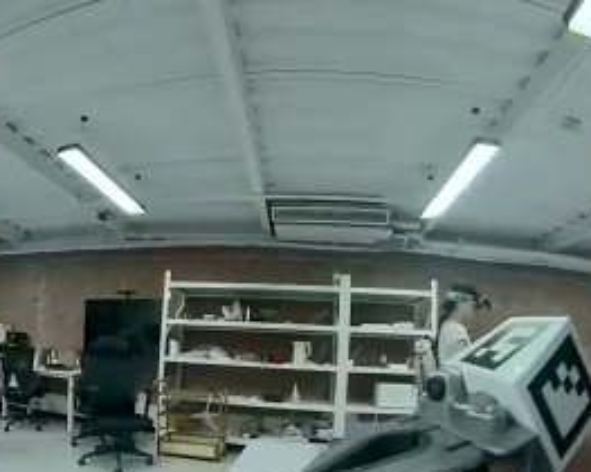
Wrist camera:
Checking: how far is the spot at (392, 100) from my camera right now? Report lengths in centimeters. ~252.5 centimeters
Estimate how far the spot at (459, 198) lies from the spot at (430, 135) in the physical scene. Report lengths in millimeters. ~1234 millimeters
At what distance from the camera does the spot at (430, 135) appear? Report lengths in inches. ~112.3 inches
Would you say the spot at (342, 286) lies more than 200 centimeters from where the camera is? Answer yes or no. yes
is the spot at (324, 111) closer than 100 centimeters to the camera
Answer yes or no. no
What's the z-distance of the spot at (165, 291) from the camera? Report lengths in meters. ~3.717 meters
